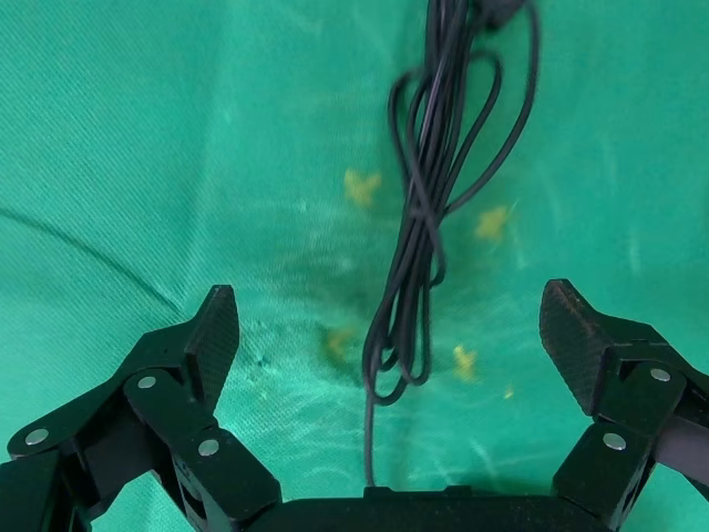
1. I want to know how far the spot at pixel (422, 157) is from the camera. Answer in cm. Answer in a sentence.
Seen from the camera, the spot at pixel (422, 157) lies at a depth of 17.7 centimetres.
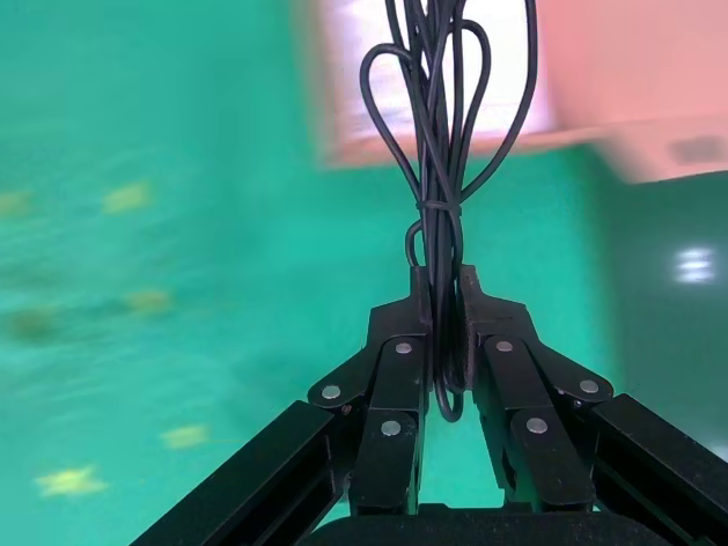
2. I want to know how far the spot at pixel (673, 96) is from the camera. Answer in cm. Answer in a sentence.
Seen from the camera, the spot at pixel (673, 96) lies at a depth of 36.4 centimetres.
